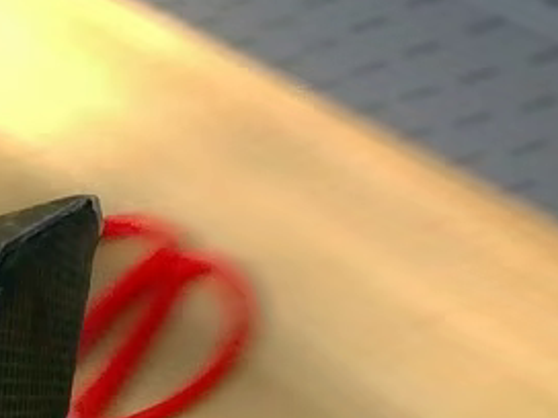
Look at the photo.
point column 442, row 210 vs point column 64, row 242 depth delta (meters): 0.246
point column 64, row 242 ↔ point column 54, row 240 distance (meters): 0.003
straight-line distance point column 345, row 27 to point column 247, row 220 (meters): 0.091
